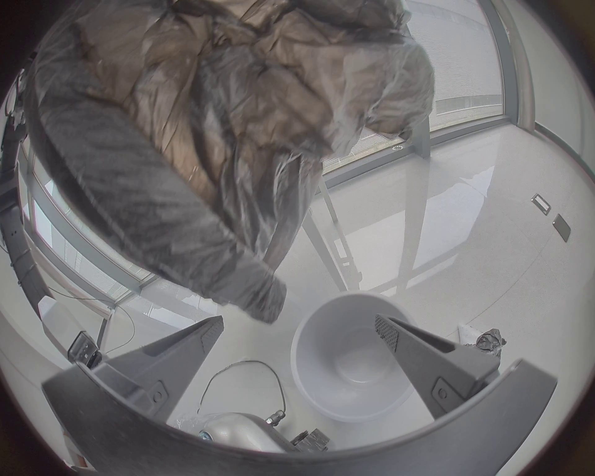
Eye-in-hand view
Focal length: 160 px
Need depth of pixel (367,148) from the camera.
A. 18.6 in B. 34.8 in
B
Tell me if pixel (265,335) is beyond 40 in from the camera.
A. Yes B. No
B
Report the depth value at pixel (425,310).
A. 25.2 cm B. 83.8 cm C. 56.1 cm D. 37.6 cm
D
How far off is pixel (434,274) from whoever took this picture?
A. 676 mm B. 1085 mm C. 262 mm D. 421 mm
D
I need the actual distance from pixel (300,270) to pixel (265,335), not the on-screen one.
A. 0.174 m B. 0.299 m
B
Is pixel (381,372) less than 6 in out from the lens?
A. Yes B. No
B
